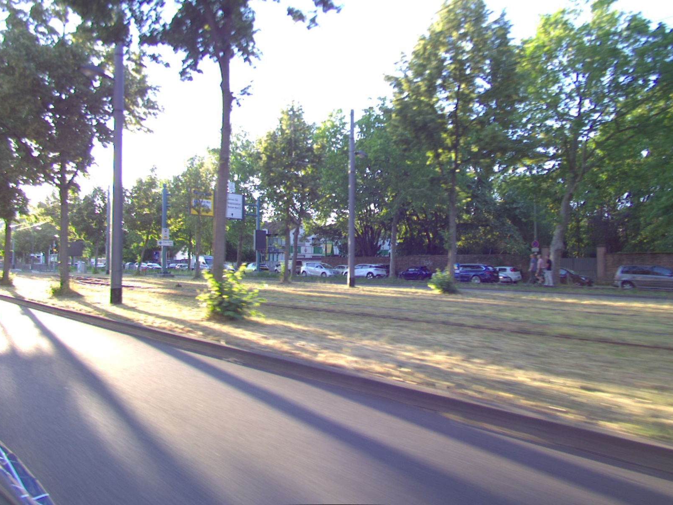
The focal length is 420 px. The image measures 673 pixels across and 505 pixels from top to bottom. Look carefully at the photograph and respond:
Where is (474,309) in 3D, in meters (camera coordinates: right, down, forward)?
(3.96, 1.58, 12.05)

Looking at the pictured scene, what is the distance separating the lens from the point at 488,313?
10.9m

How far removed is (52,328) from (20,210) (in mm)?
15284

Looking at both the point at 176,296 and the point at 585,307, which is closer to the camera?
the point at 585,307

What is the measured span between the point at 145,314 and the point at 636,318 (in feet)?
39.3

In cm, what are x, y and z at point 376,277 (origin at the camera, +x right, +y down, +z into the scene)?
(344, 208, 3591)

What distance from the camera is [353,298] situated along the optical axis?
15.4 metres

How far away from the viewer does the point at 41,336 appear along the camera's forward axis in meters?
8.24

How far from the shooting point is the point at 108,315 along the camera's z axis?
991 cm

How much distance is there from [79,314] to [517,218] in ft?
151

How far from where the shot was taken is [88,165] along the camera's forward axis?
1628 centimetres

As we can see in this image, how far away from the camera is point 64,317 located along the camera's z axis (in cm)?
1096

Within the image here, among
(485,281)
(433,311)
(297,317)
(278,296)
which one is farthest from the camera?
(485,281)

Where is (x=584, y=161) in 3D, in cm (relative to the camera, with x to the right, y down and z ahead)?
(1490, -533, 2515)

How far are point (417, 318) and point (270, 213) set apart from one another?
39968 mm

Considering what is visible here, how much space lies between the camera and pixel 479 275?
28785mm

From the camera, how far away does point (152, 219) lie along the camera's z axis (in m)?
36.5

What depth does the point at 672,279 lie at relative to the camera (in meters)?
22.9

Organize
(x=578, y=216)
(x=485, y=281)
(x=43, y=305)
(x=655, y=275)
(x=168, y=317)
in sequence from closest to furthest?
(x=168, y=317), (x=43, y=305), (x=655, y=275), (x=485, y=281), (x=578, y=216)

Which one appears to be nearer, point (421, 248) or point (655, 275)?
point (655, 275)

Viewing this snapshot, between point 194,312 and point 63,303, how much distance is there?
480cm

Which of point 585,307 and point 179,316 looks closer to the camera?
point 179,316

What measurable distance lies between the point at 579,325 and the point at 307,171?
18.0 meters
